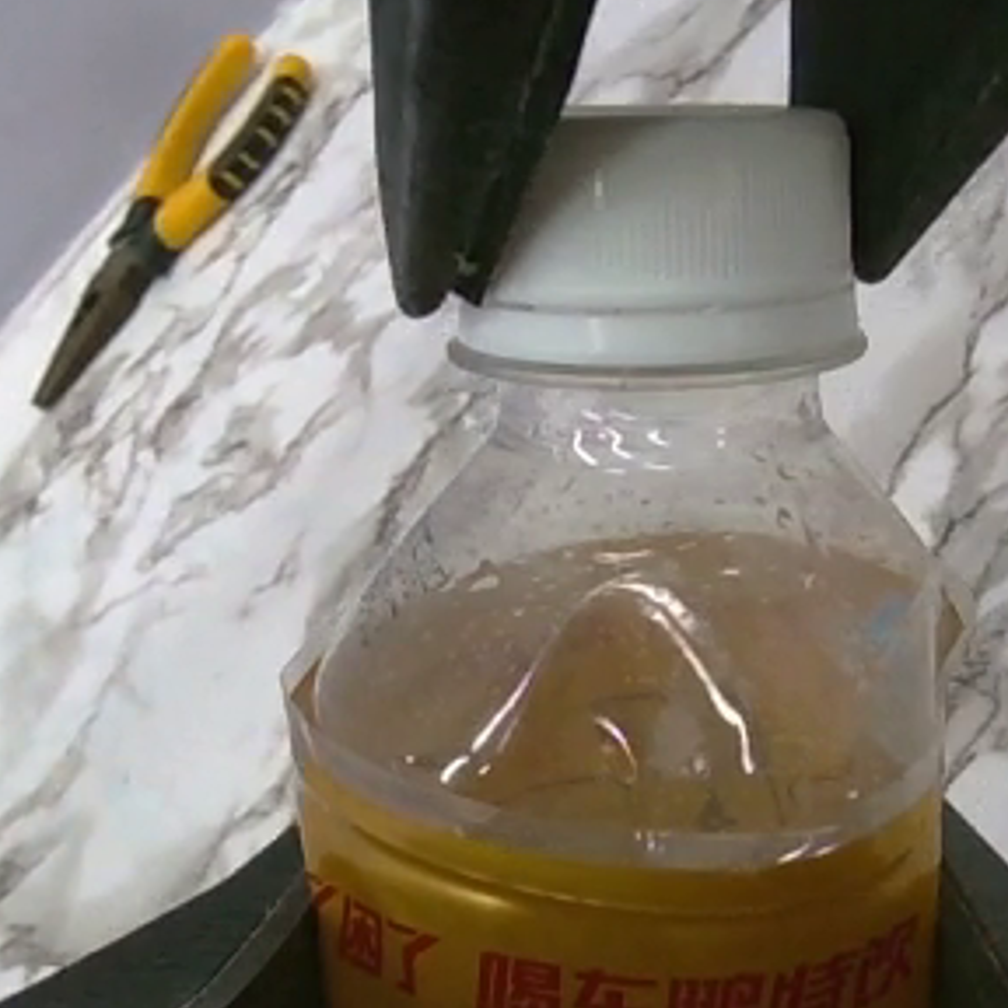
Query: Is the white cap at (684, 232) more than 4 centimeters wide from edge to edge?
Result: no
Query: Given the bottle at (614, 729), is the white cap at (684, 232) down or up from it in the picture?
Result: up
